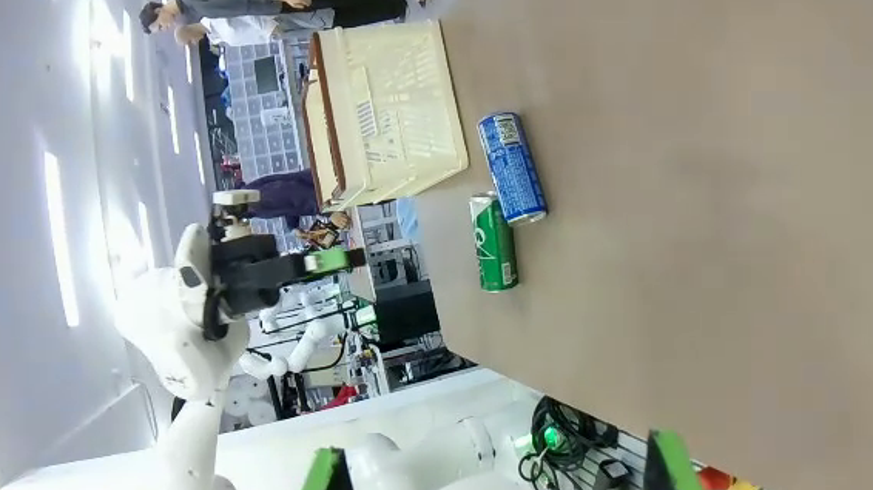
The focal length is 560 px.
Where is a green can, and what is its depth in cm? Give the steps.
Location: (480, 202)
Endpoints: (487, 193), (500, 291)
Apparent size = sqrt((500 - 487)^2 + (291 - 193)^2) = 99 px
Physical size ≈ 13.1 cm
Distance from the camera = focal length * physical size / apparent size = 560 * 13.1 / 99 = 74.1 cm
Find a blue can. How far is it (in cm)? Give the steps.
Location: (502, 131)
Endpoints: (495, 114), (528, 221)
Apparent size = sqrt((528 - 495)^2 + (221 - 114)^2) = 112 px
Physical size ≈ 13.2 cm
Distance from the camera = focal length * physical size / apparent size = 560 * 13.2 / 112 = 66.0 cm
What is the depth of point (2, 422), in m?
1.705
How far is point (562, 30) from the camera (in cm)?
50.9
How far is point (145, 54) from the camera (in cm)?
535.5
